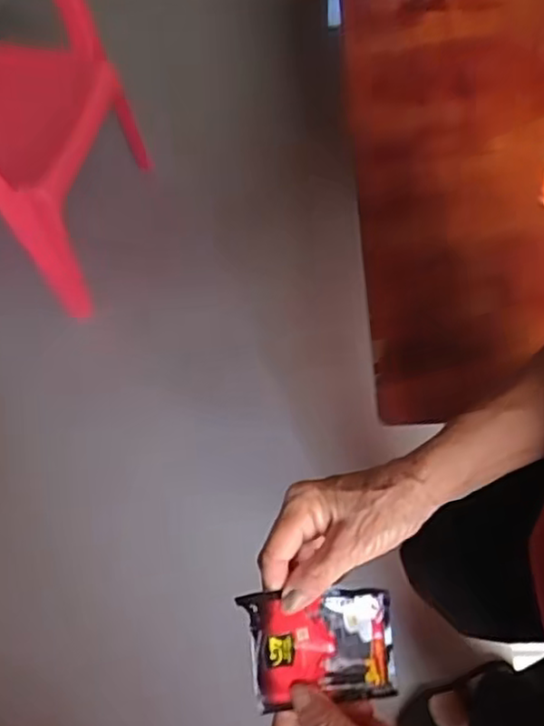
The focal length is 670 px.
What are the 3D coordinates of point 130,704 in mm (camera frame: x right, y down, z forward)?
(-331, 809, 1582)

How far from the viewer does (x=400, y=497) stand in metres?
0.39

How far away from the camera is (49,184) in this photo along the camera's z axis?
1.32 m

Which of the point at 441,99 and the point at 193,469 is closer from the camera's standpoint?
the point at 441,99

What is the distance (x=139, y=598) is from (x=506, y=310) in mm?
1256

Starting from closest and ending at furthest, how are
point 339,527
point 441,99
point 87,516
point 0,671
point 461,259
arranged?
1. point 339,527
2. point 461,259
3. point 441,99
4. point 0,671
5. point 87,516

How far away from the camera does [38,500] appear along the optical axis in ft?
5.35

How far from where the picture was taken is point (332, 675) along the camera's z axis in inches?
15.50

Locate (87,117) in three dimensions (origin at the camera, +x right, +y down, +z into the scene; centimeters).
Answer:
(-32.2, -43.2, 127.5)

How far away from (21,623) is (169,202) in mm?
998

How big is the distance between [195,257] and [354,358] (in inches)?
19.77

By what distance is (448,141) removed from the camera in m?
0.96

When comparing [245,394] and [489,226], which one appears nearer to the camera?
[489,226]

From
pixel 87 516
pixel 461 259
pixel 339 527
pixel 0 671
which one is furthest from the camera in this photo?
pixel 87 516

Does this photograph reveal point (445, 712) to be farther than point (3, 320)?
No

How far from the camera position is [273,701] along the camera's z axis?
0.37m

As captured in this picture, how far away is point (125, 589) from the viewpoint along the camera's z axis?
1687 millimetres

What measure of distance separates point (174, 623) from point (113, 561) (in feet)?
0.72

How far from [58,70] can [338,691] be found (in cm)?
115.0

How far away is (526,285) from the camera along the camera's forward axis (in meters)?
0.84

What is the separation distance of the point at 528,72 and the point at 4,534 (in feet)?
4.65

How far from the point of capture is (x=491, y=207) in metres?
0.90

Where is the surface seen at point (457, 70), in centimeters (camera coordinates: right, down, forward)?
(28.5, -44.2, 103.7)
